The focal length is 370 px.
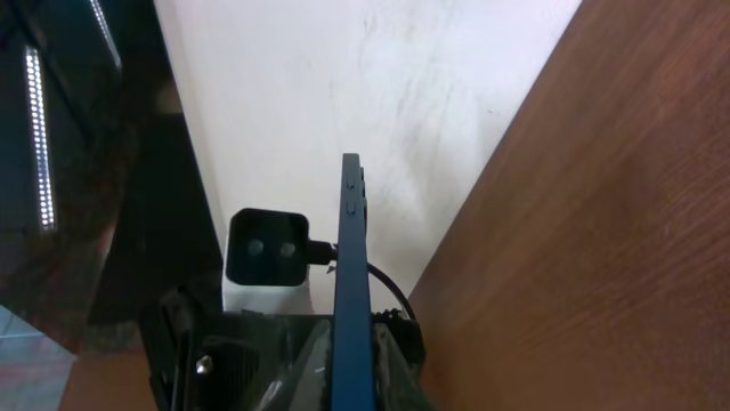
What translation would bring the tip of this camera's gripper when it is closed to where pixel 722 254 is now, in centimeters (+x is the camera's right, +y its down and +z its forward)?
(23.4, -0.3, 14.3)

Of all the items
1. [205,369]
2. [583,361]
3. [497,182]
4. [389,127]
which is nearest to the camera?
[205,369]

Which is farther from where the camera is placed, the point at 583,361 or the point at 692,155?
the point at 583,361

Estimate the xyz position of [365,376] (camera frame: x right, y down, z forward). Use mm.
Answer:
(1, 32, 70)

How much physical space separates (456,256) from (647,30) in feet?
1.301

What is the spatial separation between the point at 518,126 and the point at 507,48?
103 millimetres

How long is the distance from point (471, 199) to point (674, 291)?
0.308 meters

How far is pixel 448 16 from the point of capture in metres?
0.343

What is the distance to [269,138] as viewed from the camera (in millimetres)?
429

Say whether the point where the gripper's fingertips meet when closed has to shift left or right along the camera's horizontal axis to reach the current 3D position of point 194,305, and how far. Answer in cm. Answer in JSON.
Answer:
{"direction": "left", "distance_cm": 11.2}

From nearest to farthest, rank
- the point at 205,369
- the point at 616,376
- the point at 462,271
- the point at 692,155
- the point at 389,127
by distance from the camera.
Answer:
the point at 205,369
the point at 692,155
the point at 616,376
the point at 389,127
the point at 462,271

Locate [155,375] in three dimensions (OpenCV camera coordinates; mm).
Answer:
(-132, 109, 236)

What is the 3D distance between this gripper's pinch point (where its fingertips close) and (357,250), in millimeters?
24

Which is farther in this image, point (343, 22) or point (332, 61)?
point (332, 61)

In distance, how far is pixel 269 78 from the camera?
36.7 cm

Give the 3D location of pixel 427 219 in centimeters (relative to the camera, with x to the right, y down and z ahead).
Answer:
(10.7, 2.5, 60.8)

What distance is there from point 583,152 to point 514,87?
115 millimetres

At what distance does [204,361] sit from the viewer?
0.160 m

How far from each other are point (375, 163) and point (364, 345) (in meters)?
0.419

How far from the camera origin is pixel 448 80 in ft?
1.309

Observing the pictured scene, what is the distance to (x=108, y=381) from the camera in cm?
82.1

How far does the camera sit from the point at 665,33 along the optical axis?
27.2 centimetres

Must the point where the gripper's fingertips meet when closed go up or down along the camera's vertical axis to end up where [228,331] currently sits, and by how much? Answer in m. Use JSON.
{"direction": "down", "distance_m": 0.019}

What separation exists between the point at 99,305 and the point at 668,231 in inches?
47.33

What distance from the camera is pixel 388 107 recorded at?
1.369 feet

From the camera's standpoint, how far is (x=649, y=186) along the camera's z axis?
28.5 cm

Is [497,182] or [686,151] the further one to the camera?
[497,182]
